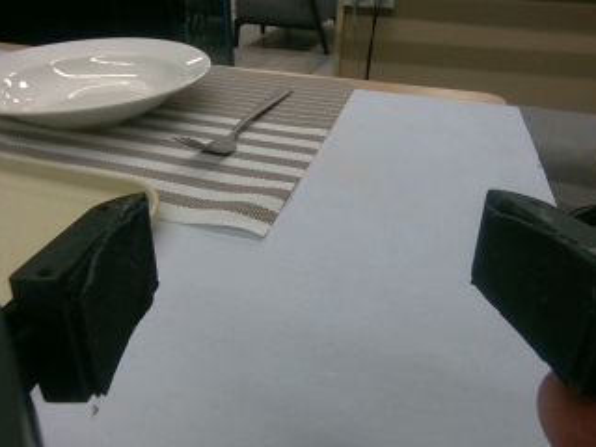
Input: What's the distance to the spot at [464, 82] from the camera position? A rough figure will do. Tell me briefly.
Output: The depth is 1.4 meters.
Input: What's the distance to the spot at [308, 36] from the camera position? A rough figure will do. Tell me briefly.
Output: The depth is 3.7 meters.
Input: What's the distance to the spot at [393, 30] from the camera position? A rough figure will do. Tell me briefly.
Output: The depth is 1.4 meters.
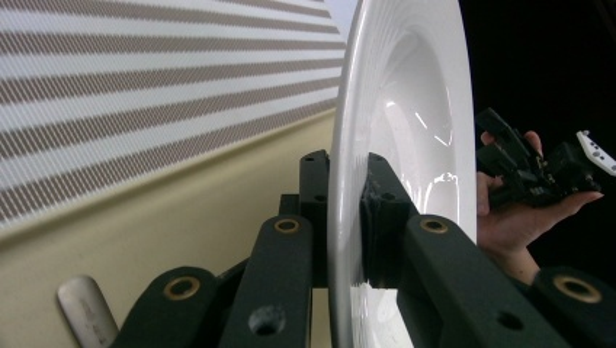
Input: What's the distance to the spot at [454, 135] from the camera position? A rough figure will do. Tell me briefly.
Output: The depth is 0.2 meters.
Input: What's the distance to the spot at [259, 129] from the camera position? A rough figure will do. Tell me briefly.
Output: The depth is 0.2 meters.
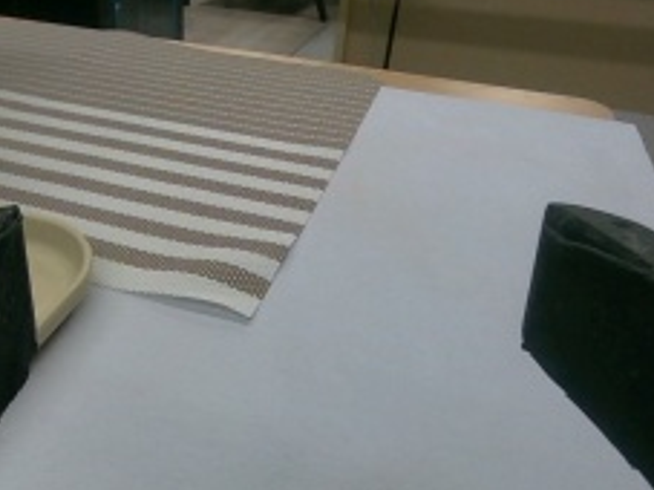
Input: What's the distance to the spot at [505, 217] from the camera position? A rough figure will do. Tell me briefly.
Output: The depth is 0.3 meters.
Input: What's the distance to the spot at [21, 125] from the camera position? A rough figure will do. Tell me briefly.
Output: The depth is 0.3 meters.
